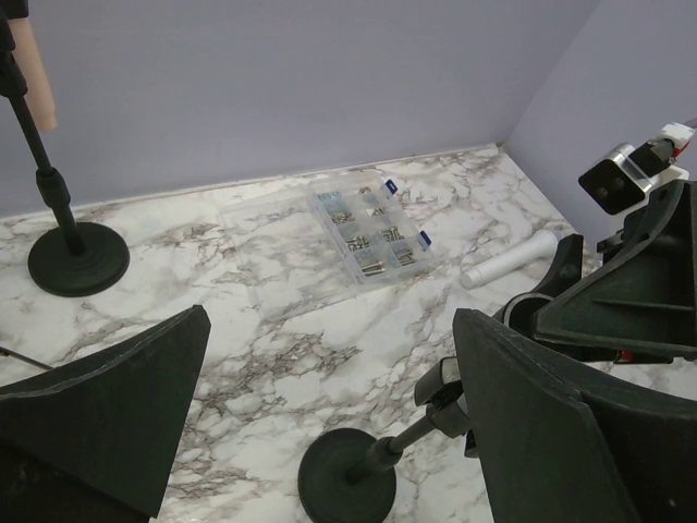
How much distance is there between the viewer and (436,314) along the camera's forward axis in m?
0.640

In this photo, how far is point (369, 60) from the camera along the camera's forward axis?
62.5cm

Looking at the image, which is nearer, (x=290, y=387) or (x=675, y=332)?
(x=675, y=332)

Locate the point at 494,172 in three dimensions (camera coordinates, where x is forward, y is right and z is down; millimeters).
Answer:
(903, 305, -199)

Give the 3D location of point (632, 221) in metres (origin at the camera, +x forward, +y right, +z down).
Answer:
(0.289, 0.192, -0.031)

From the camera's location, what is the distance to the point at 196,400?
0.480 metres

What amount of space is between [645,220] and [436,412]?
0.549 feet

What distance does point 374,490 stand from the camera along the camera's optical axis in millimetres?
460

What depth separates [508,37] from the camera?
0.717 meters

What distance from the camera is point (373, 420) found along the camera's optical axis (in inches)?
20.47

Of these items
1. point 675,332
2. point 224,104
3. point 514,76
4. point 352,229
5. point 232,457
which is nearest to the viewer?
point 675,332

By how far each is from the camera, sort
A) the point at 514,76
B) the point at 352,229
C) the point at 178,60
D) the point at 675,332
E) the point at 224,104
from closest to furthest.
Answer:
1. the point at 675,332
2. the point at 178,60
3. the point at 224,104
4. the point at 352,229
5. the point at 514,76

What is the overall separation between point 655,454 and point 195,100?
23.67 inches

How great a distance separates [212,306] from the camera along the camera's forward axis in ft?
1.811

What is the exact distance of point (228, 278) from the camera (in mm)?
582

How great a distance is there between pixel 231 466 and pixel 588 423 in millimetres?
457

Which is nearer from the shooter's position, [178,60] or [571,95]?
[178,60]

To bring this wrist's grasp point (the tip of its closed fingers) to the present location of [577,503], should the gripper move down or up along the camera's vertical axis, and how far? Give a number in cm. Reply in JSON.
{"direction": "down", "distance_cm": 2.2}

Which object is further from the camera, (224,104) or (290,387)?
(224,104)

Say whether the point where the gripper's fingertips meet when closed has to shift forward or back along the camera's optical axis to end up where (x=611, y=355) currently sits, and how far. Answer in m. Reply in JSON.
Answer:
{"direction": "forward", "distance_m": 0.124}

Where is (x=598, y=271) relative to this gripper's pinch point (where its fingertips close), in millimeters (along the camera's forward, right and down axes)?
(91, 147, -16)

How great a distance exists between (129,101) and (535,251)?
0.653 metres

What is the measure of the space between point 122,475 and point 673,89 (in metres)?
0.903

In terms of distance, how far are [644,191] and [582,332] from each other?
138 millimetres

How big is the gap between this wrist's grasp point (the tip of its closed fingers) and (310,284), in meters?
0.465

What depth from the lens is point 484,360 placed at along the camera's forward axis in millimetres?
118

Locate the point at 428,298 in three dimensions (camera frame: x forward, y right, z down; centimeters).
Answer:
(65.5, 11.8, 4.8)
